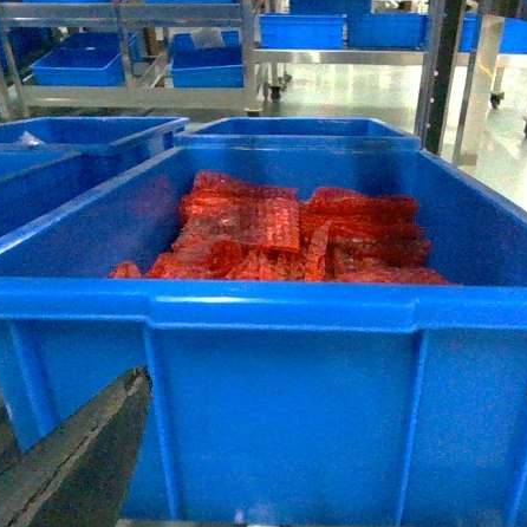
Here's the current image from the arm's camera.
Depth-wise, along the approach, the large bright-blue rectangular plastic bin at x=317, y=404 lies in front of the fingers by 10 centimeters.
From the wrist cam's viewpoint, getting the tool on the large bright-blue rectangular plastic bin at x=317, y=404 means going down.
